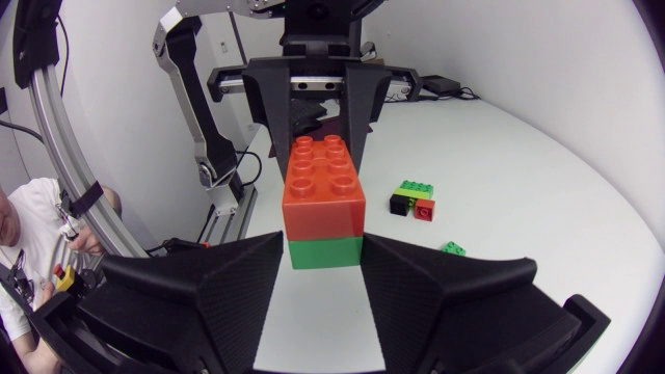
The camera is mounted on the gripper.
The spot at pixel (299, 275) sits 34.1 cm from the camera.
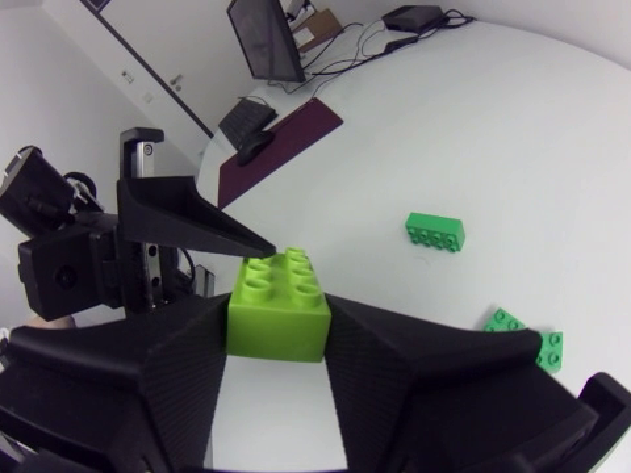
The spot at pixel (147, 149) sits 14.4 cm from the camera.
